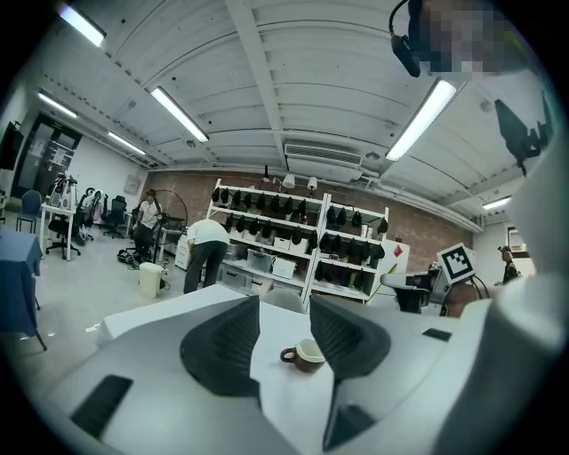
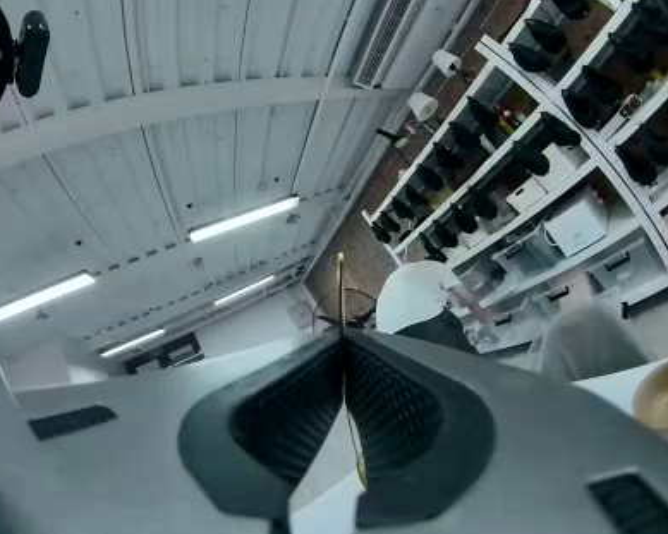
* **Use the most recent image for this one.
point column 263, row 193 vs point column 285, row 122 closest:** point column 285, row 122
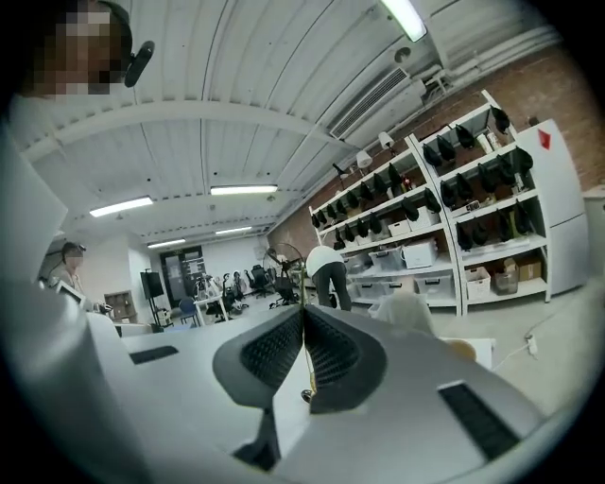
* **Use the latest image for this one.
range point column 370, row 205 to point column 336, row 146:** 1.50 metres
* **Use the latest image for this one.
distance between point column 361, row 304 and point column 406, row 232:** 1.59 metres
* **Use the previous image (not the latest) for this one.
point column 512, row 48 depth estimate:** 1.00 metres
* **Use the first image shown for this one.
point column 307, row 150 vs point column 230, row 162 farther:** point column 230, row 162
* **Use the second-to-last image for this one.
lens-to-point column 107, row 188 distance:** 1.80 metres
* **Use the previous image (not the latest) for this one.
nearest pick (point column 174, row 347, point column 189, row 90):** point column 189, row 90
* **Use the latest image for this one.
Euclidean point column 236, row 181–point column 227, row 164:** 0.58 metres
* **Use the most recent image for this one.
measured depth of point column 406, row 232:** 1.52 metres
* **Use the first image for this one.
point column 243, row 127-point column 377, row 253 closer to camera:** point column 377, row 253
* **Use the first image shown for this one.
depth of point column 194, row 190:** 3.49 metres
